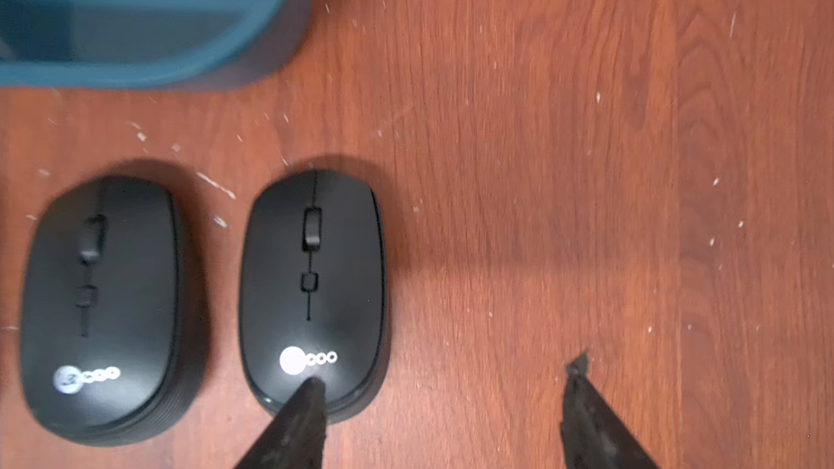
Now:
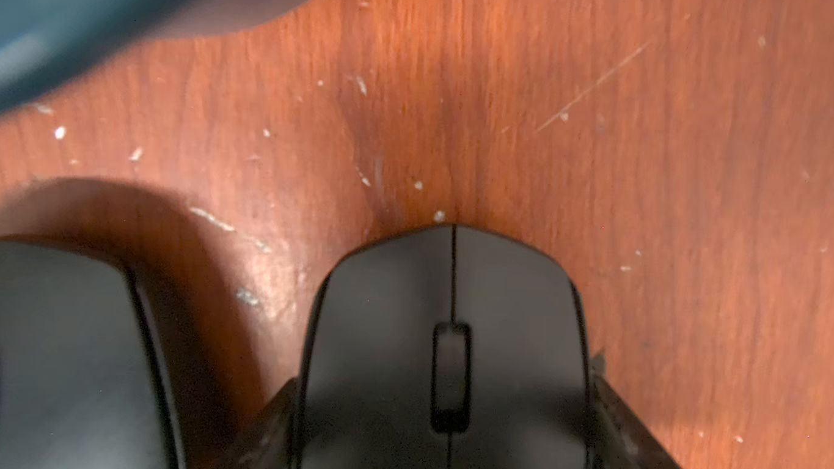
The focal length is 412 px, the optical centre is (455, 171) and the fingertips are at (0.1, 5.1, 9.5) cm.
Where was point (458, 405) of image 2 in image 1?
[315, 241]
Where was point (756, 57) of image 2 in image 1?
[465, 109]
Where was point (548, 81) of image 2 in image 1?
[371, 117]
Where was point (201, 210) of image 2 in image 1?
[203, 175]
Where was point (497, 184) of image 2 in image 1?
[349, 163]
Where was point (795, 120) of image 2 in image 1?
[488, 137]
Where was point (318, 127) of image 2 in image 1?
[264, 137]
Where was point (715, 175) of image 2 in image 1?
[454, 162]
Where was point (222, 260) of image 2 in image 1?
[209, 201]
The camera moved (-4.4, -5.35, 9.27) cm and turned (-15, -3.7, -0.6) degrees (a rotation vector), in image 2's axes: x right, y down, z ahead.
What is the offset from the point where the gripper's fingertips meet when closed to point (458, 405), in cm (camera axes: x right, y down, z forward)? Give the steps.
Match in image 1: (315, 241)
Lens distortion: small
With the camera's turn undone = (315, 241) rotated by (15, 3.7, 0.6) degrees = (345, 131)
Shift in y = 131 − 405 = -274 px
Pixels from centre = 131 − 171 = -40 px
Depth = (focal length × move down − pixels from centre × move ahead) ÷ shift = (412 × (-5.35) − (-40) × 9.27) ÷ (-274) = (-2204.2 − (-370.8)) ÷ (-274) = -1833.4 ÷ (-274) = 6.7 cm
Right of the camera ≈ 0.1 cm
Down from the camera ≈ 3.5 cm
Offset = (right, down, depth) − fingertips = (0.1, 3.5, 6.7) − (0.1, 5.1, 9.5) = (0.0, -1.6, -2.8) cm
Between the fingers? no
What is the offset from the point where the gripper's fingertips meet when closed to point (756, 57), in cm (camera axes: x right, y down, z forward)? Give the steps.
Match in image 1: (465, 109)
Lens distortion: small
With the camera's turn undone = (465, 109) rotated by (15, 3.7, 0.6) degrees = (495, -9)
Shift in x = 495 − 756 = -261 px
Pixels from centre = 495 − 455 = 40 px
Depth = (focal length × move right − pixels from centre × move ahead) ÷ shift = (412 × (-4.4) − 40 × 9.27) ÷ (-261) = (-1812.8 − 370.8) ÷ (-261) = -2183.6 ÷ (-261) = 8.4 cm
Right of the camera = (x − centre x) × depth ÷ focal length = (756 − 455) × 8.4 ÷ 412 = 6.1 cm
Down from the camera = (y − centre y) × depth ÷ focal length = (57 − 171) × 8.4 ÷ 412 = -2.3 cm
Offset = (right, down, depth) − fingertips = (6.1, -2.3, 8.4) − (0.1, 5.1, 9.5) = (6.0, -7.4, -1.1) cm
Between the fingers? no
